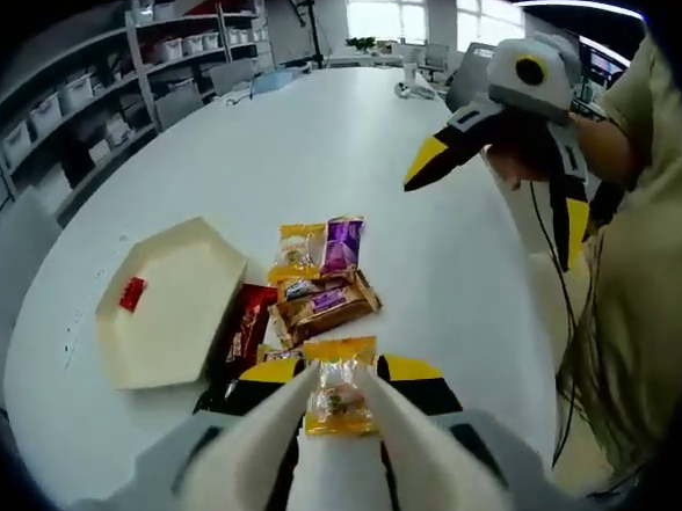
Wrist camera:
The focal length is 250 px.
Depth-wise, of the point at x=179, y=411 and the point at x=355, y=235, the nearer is the point at x=179, y=411.
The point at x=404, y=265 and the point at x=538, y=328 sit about 15 cm from each other.
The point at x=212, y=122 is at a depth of 68 cm.
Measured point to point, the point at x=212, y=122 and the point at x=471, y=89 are 96 cm apart.
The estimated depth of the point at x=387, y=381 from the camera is 8 cm.
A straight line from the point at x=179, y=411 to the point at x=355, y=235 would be 24 cm long.
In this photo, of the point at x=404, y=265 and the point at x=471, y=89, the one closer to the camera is the point at x=404, y=265.
